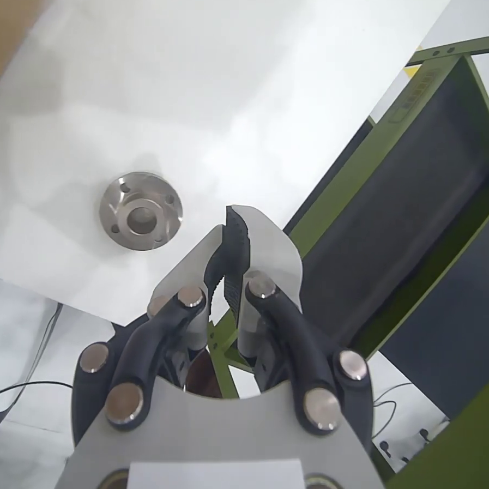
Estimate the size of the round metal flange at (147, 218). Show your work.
Physical size ≈ 5.4 cm
Edge pixels: (111, 182), (169, 240)
Size in the image = √((169 - 111)² + (240 - 182)²) = 82 px
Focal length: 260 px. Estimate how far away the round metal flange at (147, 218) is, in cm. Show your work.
Distance = focal length × physical size / size in the image = 260 × 5.4 / 82 = 17.1 cm
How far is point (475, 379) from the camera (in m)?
0.61
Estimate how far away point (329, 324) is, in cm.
58.2
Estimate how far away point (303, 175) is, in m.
0.21
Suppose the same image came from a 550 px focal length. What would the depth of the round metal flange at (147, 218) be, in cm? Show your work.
Distance = focal length × physical size / size in the image = 550 × 5.4 / 82 = 36.2 cm
